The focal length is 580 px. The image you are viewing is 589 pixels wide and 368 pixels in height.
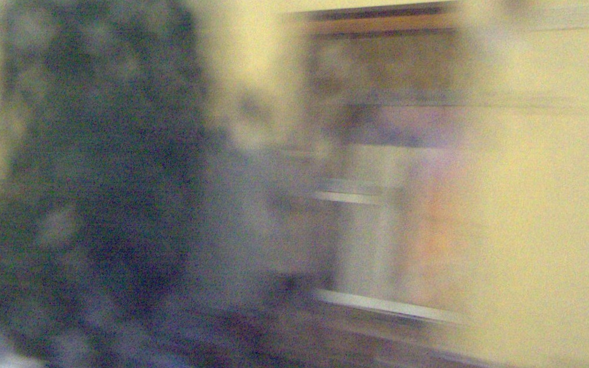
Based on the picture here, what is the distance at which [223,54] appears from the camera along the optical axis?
12.1 feet

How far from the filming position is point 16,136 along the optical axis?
138 inches

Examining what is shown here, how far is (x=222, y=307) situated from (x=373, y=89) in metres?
2.62

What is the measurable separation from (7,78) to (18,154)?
47cm

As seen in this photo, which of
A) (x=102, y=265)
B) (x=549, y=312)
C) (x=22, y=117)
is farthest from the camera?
(x=549, y=312)

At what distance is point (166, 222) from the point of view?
3441 millimetres

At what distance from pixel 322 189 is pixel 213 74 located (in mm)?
2452

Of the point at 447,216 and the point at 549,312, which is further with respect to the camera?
the point at 447,216

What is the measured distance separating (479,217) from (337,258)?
1908mm

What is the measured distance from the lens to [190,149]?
356cm

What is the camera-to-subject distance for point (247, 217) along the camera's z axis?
500 centimetres

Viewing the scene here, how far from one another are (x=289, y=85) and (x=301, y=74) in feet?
0.85

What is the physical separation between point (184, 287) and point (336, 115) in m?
3.07

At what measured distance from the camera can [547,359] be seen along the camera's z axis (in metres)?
4.15

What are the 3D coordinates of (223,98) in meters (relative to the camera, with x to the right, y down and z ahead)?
(-0.47, -0.53, 3.76)

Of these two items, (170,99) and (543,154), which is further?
(543,154)

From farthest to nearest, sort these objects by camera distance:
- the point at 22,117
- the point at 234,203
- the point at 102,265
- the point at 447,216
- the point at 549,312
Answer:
the point at 447,216 → the point at 234,203 → the point at 549,312 → the point at 22,117 → the point at 102,265

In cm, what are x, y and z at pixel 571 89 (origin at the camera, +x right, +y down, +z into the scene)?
(179, -59, 429)

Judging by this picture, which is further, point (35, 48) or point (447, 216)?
point (447, 216)

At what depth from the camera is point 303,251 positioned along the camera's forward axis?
18.4ft

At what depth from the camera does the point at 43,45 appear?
11.4 feet

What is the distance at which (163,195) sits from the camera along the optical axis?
3.47 meters

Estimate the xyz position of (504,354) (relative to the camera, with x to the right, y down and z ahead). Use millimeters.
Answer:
(1397, 1122, 4228)
